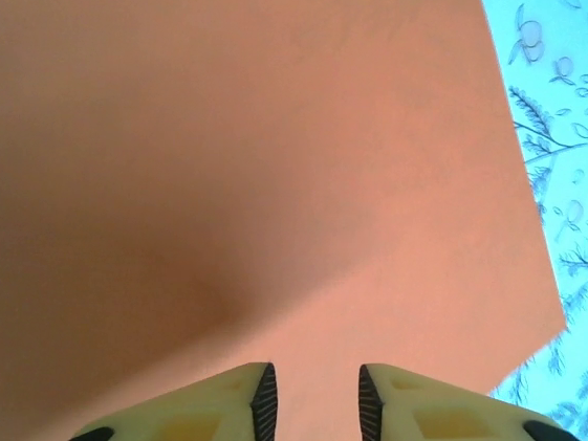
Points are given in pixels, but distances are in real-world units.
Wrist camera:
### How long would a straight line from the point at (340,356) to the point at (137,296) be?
6.2 centimeters

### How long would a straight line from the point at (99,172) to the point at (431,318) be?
11.0 centimeters

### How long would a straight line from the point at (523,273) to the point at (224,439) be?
13.3 centimeters

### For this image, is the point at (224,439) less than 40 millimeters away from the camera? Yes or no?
No

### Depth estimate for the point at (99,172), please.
9.7 centimeters

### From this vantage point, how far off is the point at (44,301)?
9.6 centimeters

